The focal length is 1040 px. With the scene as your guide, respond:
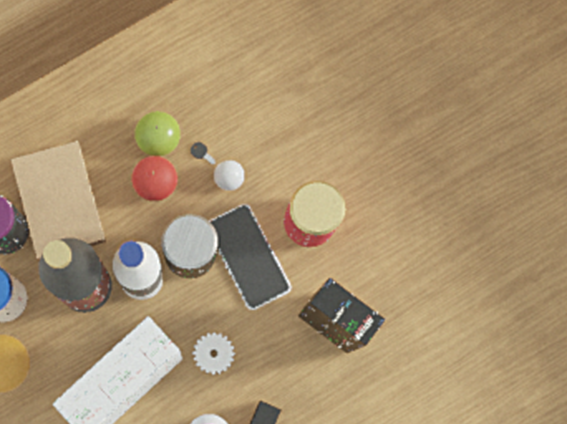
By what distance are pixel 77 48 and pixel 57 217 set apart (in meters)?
0.557

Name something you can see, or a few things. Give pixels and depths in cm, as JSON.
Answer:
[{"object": "can", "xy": [189, 245], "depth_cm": 136.6}, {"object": "box", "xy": [118, 380], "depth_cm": 124.0}, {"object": "gear", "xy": [214, 345], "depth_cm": 144.1}, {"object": "phone", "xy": [249, 257], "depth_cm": 147.3}]

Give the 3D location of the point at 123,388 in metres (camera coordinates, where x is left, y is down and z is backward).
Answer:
(0.193, 0.213, -1.238)

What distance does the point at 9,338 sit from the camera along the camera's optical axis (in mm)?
1378

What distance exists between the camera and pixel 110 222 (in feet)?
4.838

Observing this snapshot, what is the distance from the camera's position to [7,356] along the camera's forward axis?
53.42 inches

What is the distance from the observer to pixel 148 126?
144.7 cm

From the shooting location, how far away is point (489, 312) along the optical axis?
1493 millimetres

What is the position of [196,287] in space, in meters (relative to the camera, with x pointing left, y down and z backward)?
(0.123, 0.107, -1.467)

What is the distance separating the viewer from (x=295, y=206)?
4.554ft

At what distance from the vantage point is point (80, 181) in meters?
1.456

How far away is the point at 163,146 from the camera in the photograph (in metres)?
1.452
